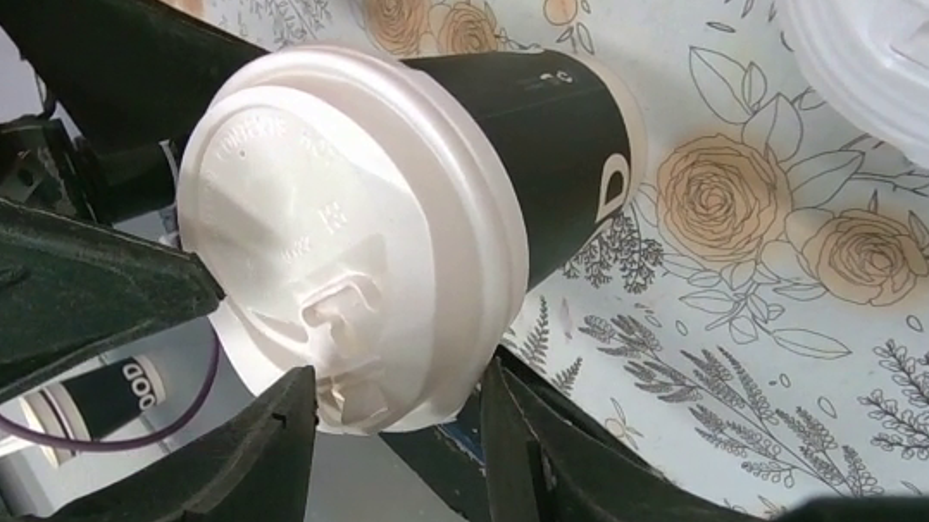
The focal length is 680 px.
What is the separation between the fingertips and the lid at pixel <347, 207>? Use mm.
The fingertips are 41 mm from the lid at pixel <347, 207>.
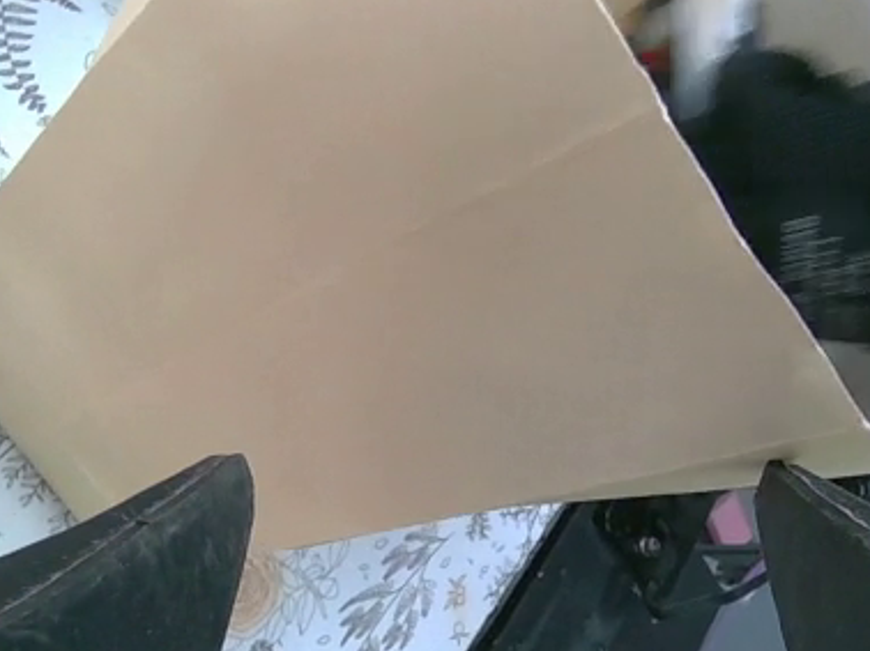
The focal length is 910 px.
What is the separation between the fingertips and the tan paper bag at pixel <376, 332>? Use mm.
The fingertips are 42 mm from the tan paper bag at pixel <376, 332>.
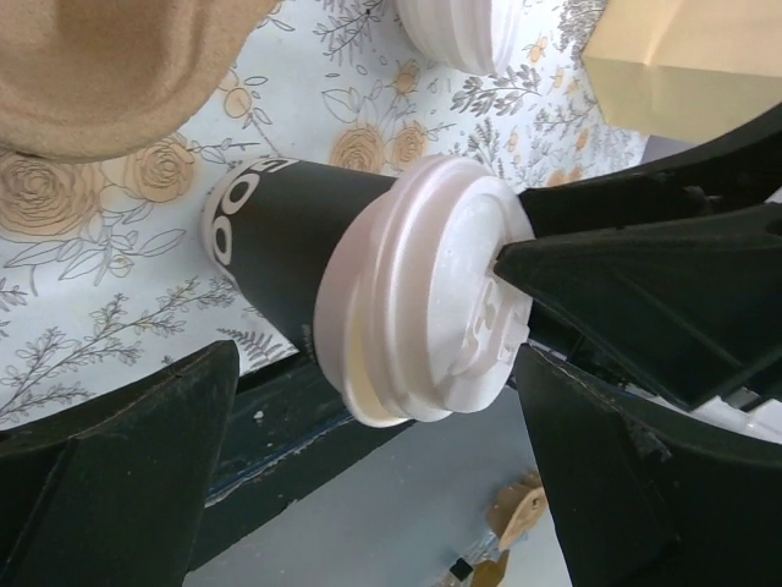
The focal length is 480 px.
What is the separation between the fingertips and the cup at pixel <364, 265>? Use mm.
The fingertips are 34 mm from the cup at pixel <364, 265>.
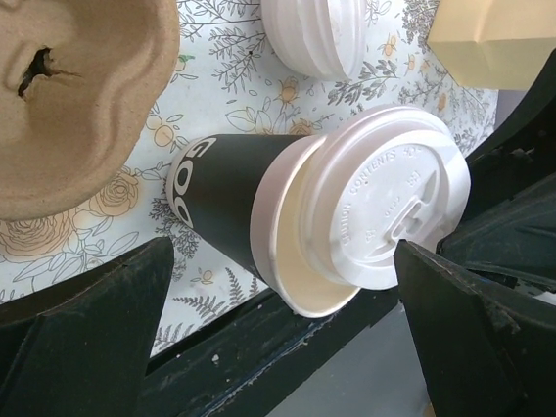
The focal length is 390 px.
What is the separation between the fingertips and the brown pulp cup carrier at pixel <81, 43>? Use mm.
The fingertips are 111 mm from the brown pulp cup carrier at pixel <81, 43>.
